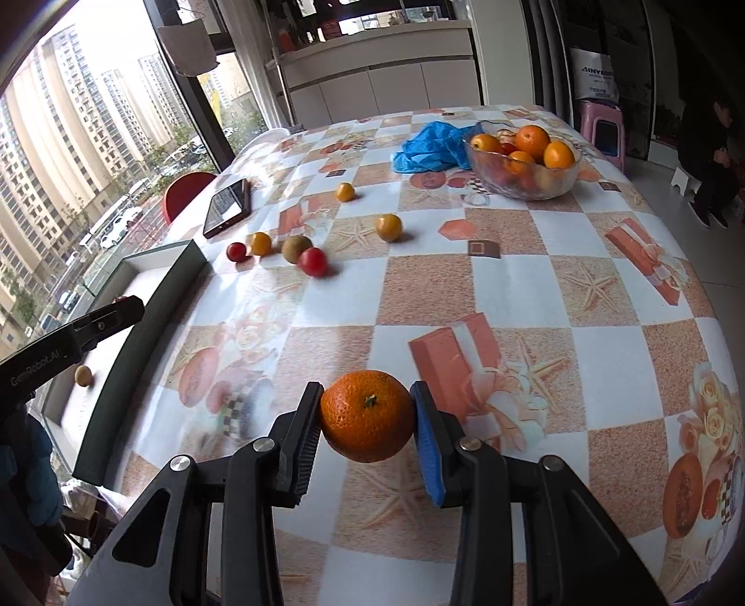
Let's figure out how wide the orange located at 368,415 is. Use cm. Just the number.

3.4

